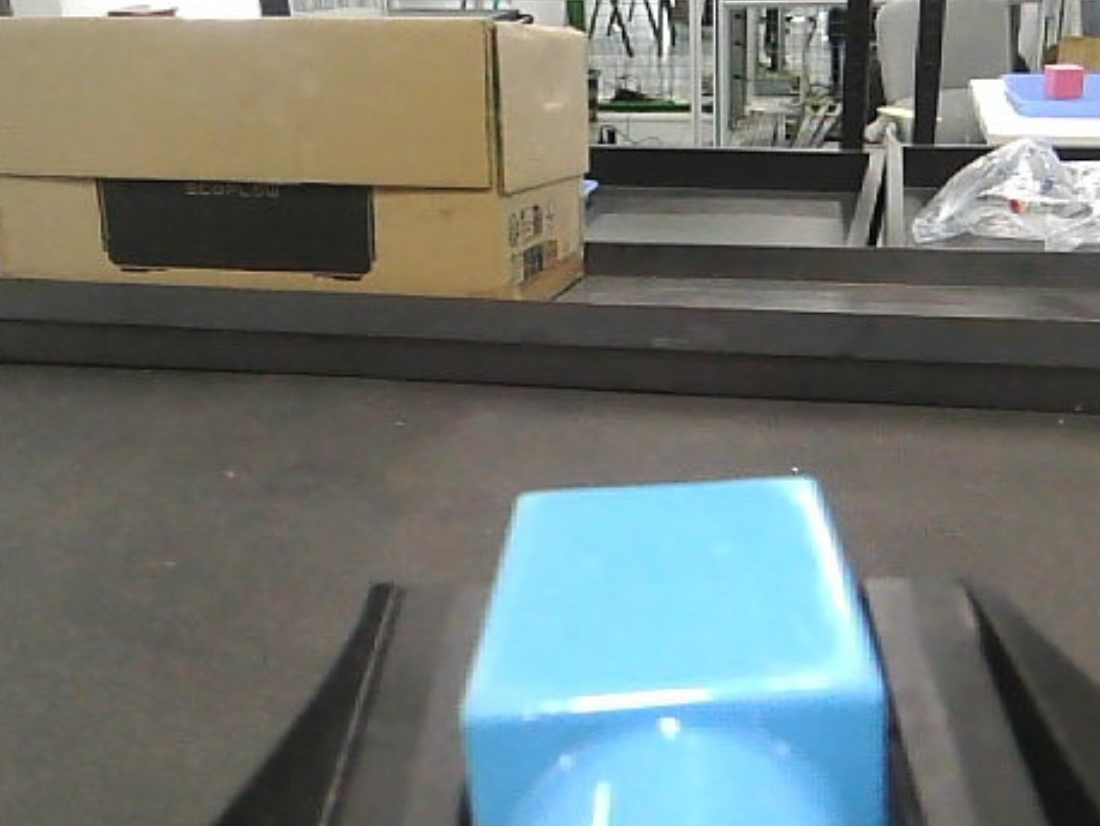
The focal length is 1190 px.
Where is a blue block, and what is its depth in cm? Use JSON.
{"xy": [678, 704], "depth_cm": 8.3}
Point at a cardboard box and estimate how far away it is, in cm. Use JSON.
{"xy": [390, 157], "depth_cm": 93.2}
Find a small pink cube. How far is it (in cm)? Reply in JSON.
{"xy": [1062, 80], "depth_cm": 202.9}
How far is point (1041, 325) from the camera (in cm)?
86.3
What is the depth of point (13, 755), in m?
0.576
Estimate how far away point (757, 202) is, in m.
1.650
